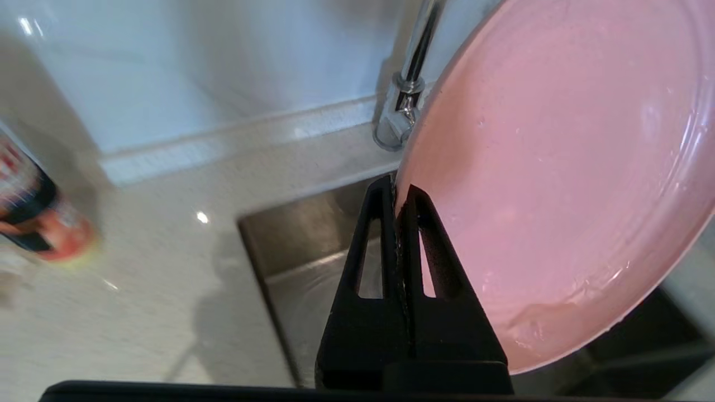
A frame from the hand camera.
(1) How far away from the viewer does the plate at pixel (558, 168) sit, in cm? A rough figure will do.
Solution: Roughly 18 cm from the viewpoint.
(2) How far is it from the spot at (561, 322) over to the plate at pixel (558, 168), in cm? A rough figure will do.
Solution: approx 9 cm
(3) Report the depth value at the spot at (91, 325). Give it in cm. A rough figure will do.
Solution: It's 36 cm away.
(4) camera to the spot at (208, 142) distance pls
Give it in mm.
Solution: That's 472 mm.
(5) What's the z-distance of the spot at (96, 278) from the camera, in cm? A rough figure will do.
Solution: Somewhere near 39 cm.
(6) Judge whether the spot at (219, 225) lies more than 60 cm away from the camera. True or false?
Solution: false
